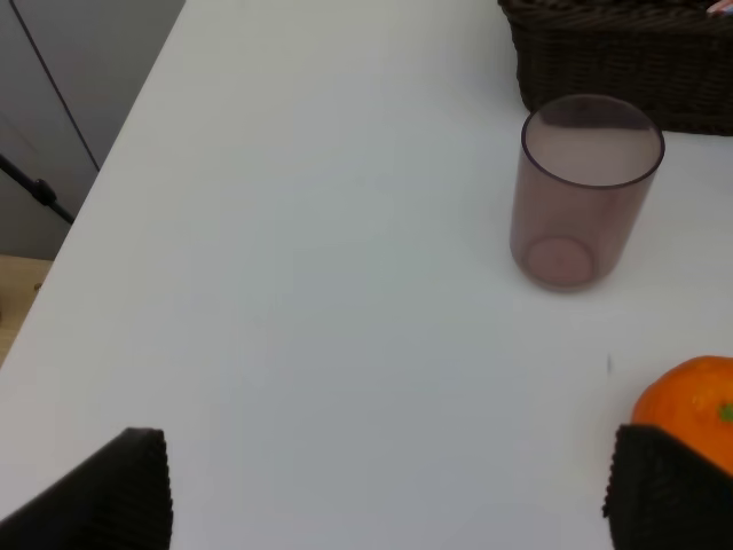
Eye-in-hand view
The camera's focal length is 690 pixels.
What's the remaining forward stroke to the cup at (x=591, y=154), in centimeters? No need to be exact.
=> Around 26 cm forward.
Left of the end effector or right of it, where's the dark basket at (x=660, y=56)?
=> For the dark basket at (x=660, y=56), it's right.
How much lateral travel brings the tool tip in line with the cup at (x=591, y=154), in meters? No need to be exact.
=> From here, 0.11 m right.
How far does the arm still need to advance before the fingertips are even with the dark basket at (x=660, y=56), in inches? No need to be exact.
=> Around 12 in forward.
